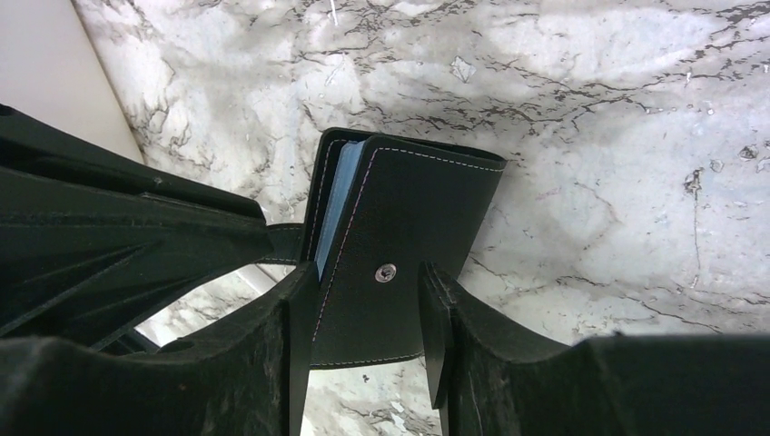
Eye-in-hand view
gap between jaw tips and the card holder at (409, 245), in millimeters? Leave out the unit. 18
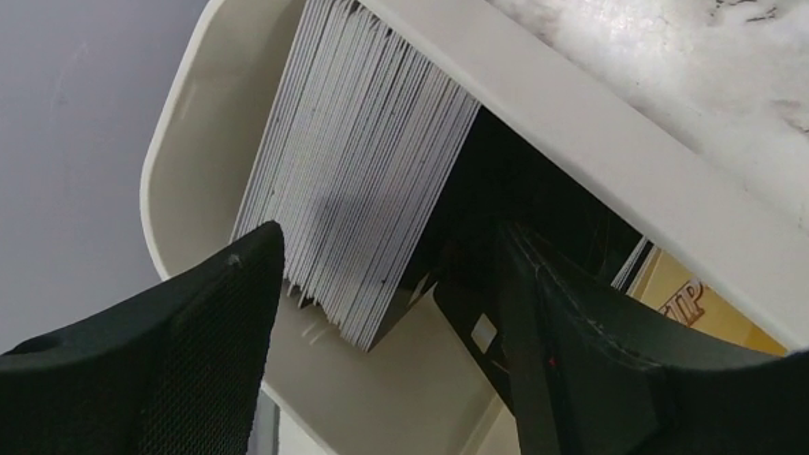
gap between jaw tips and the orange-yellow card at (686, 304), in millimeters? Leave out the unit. 94
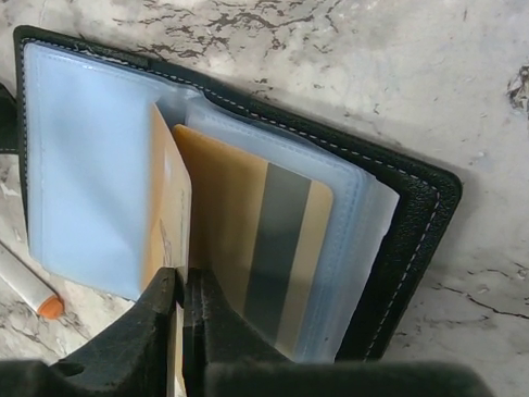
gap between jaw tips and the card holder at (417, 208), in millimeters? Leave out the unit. 71
